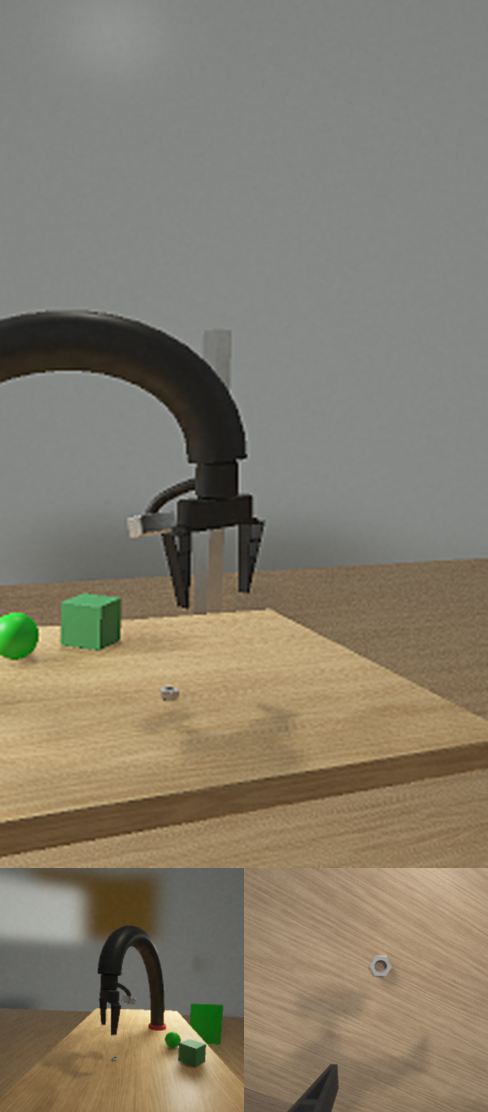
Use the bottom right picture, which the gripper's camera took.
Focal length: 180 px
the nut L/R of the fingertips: left
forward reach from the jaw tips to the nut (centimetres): 11
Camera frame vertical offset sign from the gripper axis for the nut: up
